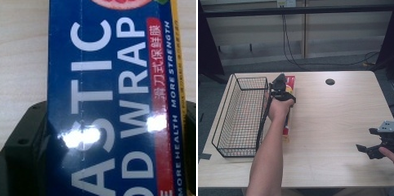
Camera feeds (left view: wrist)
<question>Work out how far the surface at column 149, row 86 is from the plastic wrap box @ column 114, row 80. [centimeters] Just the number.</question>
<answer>1.1</answer>
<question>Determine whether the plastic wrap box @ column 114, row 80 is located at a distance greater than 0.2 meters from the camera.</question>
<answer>nope</answer>
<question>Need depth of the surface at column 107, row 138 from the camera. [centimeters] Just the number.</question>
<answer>7.8</answer>
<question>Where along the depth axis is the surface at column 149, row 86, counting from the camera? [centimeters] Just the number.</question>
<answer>8.2</answer>
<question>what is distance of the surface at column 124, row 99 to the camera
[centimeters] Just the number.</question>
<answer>8.0</answer>
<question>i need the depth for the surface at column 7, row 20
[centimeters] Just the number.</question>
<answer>18.2</answer>
